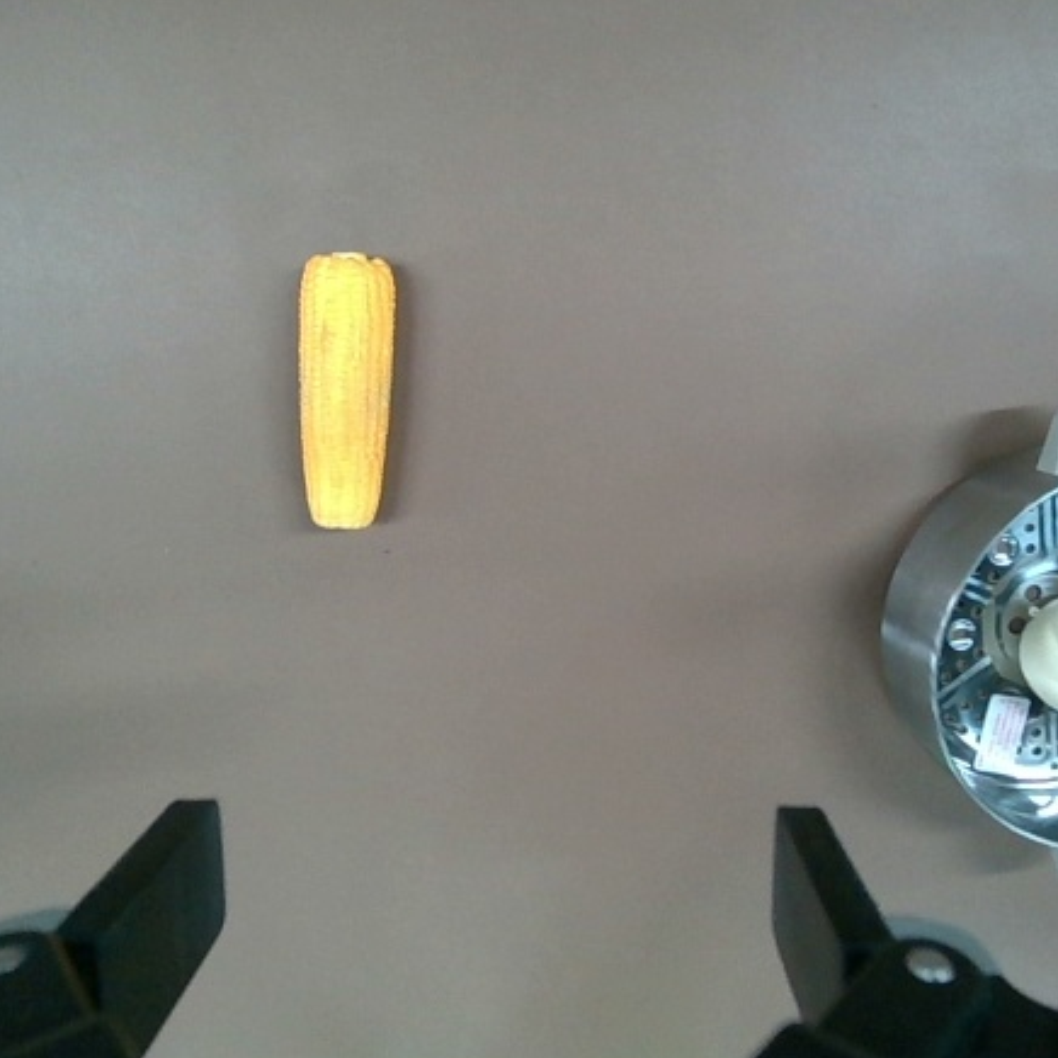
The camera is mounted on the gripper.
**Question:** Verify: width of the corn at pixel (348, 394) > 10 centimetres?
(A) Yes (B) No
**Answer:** (B) No

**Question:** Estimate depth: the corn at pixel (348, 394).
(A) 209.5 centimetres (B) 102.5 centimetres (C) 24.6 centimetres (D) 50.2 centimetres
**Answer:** (D) 50.2 centimetres

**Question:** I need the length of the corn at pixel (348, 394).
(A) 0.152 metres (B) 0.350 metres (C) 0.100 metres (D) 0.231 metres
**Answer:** (A) 0.152 metres

